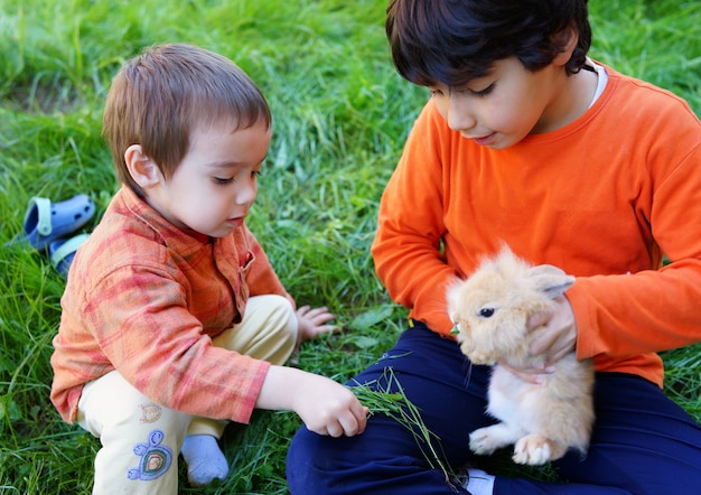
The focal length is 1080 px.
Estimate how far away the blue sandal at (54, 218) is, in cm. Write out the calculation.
Endpoints: (25, 238), (92, 200)
Actual size ≈ 8.5 cm
Apparent size = √((92 − 25)² + (238 − 200)²) = 77 px
Distance = focal length × actual size ÷ apparent size = 1080 × 8.5 ÷ 77 = 119.2 cm
